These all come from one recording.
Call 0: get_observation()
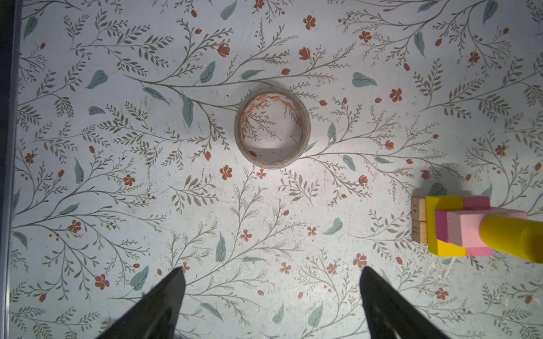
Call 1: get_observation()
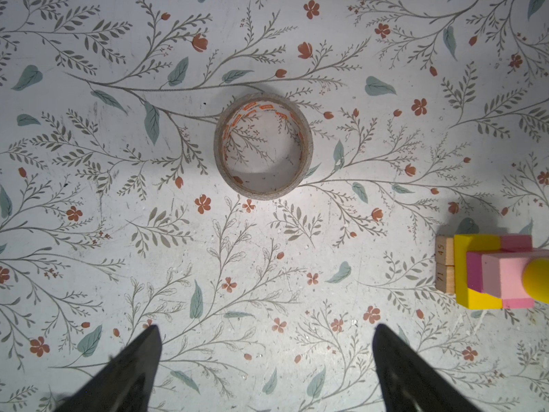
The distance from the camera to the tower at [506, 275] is 180 millimeters.
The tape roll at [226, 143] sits 229 millimeters from the camera.
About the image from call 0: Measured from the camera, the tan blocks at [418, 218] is 224 millimeters away.
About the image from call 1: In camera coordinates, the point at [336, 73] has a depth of 236 millimeters.
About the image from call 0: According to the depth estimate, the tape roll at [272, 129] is 247 millimeters from the camera.
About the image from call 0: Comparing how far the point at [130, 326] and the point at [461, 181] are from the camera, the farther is the point at [461, 181].
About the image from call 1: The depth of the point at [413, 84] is 239 millimeters.
